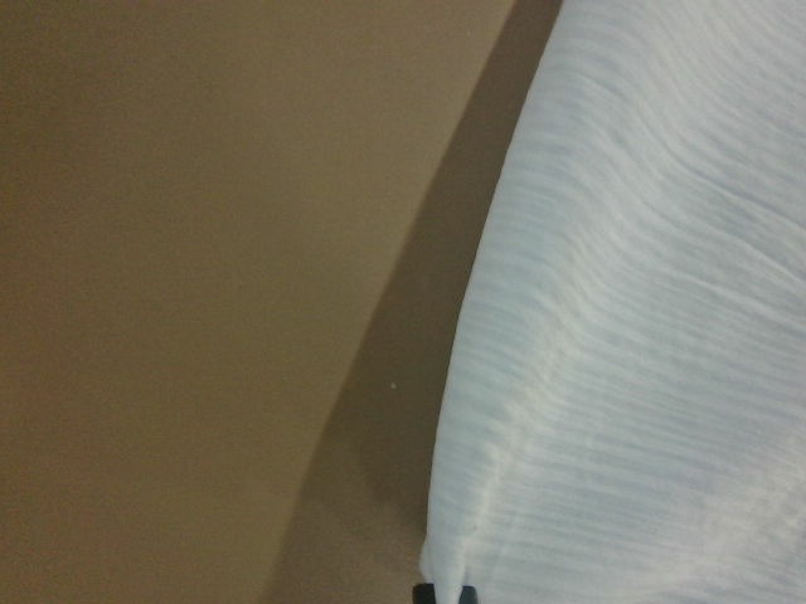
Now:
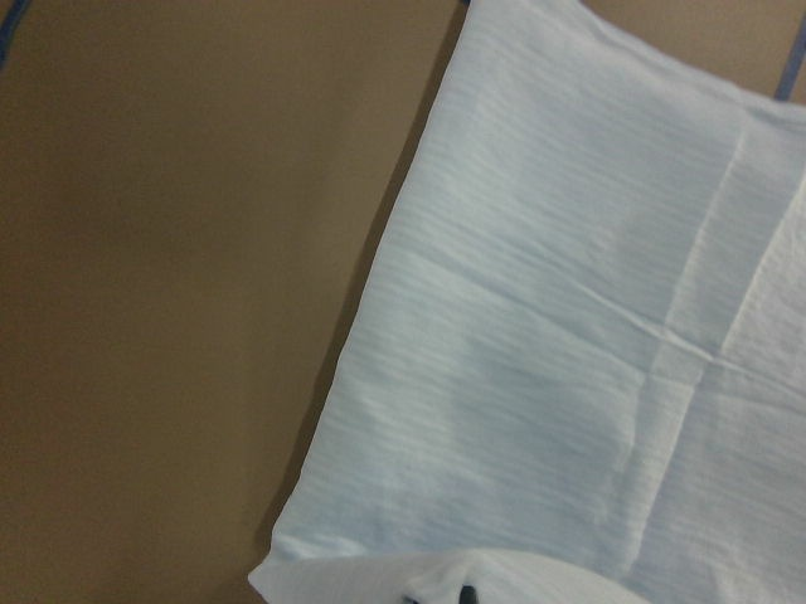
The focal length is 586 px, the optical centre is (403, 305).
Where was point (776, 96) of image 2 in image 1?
out of view
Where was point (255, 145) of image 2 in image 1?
out of view
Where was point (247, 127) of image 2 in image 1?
out of view
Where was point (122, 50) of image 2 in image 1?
out of view
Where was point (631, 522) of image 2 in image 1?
out of view
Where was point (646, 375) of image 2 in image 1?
out of view
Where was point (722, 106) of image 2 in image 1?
out of view
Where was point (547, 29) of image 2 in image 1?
out of view
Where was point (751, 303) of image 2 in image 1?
out of view
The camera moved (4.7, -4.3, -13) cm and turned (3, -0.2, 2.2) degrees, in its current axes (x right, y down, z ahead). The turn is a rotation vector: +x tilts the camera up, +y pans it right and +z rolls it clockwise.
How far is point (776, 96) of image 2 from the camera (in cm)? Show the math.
Match in image 1: out of view, so can't triangulate
Depth ≈ 35.2 cm
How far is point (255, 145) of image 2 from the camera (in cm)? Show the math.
Match in image 1: out of view, so can't triangulate
Depth ≈ 30.6 cm
